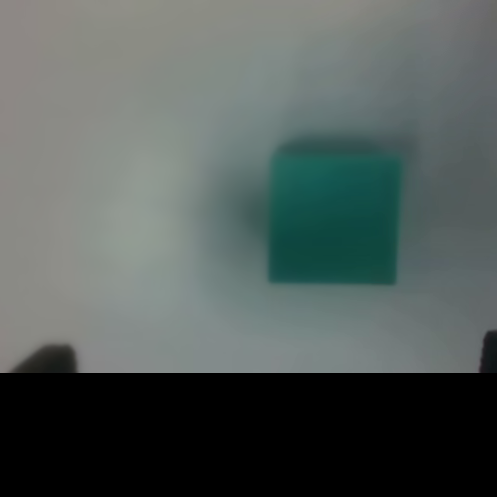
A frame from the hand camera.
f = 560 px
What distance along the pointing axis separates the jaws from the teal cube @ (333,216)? ~5.8cm
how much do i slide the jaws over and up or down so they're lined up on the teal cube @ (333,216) right: 2.3cm, then up: 1.0cm
